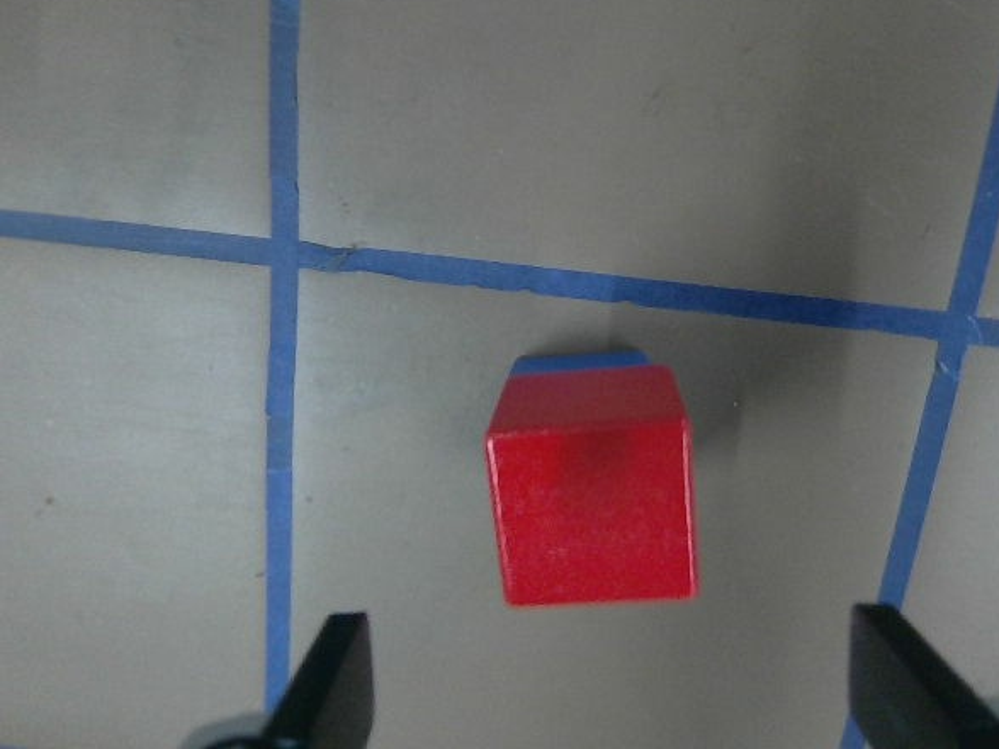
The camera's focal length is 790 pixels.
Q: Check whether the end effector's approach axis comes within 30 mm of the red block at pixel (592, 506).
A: yes
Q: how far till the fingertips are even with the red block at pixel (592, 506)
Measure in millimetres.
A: It's 34 mm.
